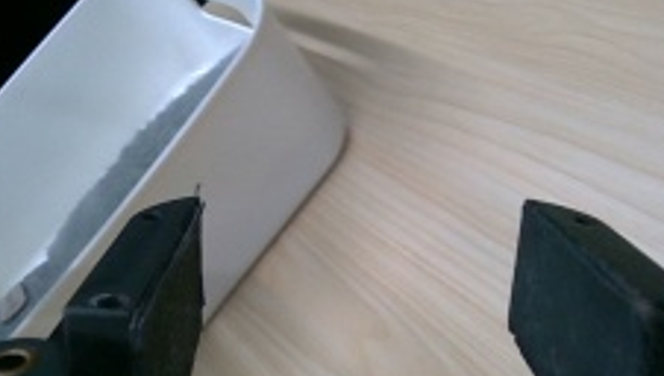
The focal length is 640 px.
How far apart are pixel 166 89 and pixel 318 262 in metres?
0.20

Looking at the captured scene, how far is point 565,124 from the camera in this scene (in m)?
0.29

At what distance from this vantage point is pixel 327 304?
0.30 m

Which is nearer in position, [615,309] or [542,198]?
[615,309]

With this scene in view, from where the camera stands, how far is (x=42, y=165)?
1.384ft

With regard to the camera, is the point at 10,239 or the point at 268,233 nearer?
the point at 268,233

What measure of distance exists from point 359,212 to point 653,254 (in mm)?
132

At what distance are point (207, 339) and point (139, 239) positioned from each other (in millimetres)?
255

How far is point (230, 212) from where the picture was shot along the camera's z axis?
301 millimetres

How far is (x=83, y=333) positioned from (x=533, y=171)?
244 mm

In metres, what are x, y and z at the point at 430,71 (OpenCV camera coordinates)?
(0.052, -0.062, 0.346)

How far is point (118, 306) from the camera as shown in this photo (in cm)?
6.8

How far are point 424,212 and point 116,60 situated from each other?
9.72 inches

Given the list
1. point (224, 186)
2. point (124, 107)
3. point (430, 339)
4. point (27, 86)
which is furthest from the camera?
point (124, 107)

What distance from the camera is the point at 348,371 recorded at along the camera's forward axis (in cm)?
27.5

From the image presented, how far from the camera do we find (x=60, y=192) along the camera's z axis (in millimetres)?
434

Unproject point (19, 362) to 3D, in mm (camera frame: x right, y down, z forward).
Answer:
(-34, 19, 66)

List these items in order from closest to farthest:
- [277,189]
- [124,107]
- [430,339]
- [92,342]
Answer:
[92,342]
[430,339]
[277,189]
[124,107]

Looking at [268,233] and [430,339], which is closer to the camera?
[430,339]

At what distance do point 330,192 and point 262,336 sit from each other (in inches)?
3.23

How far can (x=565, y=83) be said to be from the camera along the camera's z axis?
298mm

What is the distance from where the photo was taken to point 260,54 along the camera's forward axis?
278 mm

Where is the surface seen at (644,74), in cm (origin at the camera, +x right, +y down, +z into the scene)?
(13.2, -4.8, 27.9)
